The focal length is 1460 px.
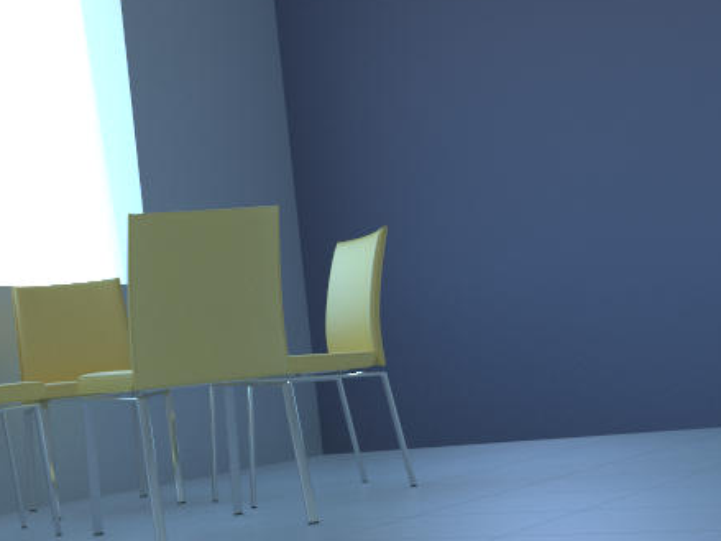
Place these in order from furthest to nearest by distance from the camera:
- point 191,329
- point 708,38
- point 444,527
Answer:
point 708,38 → point 191,329 → point 444,527

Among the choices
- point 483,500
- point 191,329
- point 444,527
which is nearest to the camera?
point 444,527

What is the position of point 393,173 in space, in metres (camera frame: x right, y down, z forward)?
(0.12, -0.38, 5.77)

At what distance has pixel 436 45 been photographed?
567 cm

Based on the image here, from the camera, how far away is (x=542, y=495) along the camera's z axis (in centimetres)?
328

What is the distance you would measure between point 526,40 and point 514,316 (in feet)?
3.32

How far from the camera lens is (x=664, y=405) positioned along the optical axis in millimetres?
5183

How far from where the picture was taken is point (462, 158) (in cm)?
561

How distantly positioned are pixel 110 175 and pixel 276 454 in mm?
1279

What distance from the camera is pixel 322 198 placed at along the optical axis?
19.5ft

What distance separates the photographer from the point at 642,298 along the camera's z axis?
17.2 feet

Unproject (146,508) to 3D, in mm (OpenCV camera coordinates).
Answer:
(-601, 671, 4046)

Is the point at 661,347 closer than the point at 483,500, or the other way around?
the point at 483,500

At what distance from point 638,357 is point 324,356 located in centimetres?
179

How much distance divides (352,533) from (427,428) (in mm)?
2814

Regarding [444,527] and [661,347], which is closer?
[444,527]

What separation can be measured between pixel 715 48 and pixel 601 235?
0.74 metres

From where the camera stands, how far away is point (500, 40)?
5.53 meters

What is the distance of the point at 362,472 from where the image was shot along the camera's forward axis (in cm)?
419

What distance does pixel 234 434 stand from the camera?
3.55 m

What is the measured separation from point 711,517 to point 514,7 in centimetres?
323

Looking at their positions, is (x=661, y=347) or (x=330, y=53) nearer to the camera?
(x=661, y=347)

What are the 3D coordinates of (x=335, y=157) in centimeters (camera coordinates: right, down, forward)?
(-10, -45, 591)
